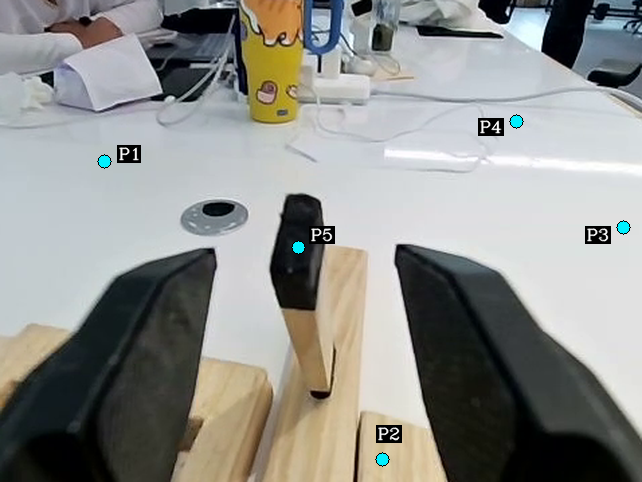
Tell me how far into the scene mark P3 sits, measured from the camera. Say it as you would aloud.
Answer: fourteen inches
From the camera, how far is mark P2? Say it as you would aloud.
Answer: six inches
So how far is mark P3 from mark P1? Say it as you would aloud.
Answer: twenty inches
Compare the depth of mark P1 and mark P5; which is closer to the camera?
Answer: mark P5
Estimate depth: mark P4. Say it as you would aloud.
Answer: twenty-three inches
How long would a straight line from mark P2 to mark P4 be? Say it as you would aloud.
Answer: twenty-two inches
